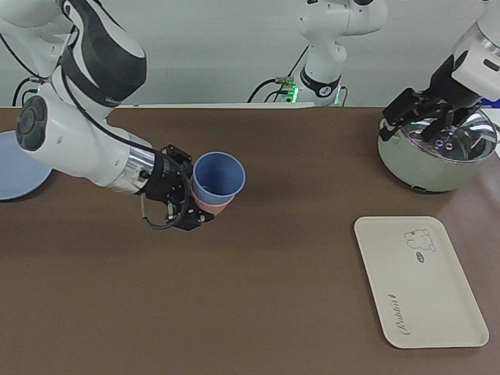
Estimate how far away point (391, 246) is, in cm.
97.9
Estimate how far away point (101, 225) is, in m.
1.009
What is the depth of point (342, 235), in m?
1.002
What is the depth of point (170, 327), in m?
0.867
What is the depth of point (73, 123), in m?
0.515
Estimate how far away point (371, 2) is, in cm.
108.5
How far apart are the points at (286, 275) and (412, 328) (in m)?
0.273
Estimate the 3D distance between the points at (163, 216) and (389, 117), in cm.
56.2
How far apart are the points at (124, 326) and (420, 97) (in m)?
0.682
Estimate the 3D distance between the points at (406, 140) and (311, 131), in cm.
25.7
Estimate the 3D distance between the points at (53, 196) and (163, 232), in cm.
29.6
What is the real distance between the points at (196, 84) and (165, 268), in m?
1.250
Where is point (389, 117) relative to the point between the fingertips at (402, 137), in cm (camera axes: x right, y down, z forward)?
-6.1, -2.2, -7.9
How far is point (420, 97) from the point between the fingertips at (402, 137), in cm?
11.1
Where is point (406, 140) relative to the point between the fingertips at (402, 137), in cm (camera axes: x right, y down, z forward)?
15.2, -2.8, 28.6
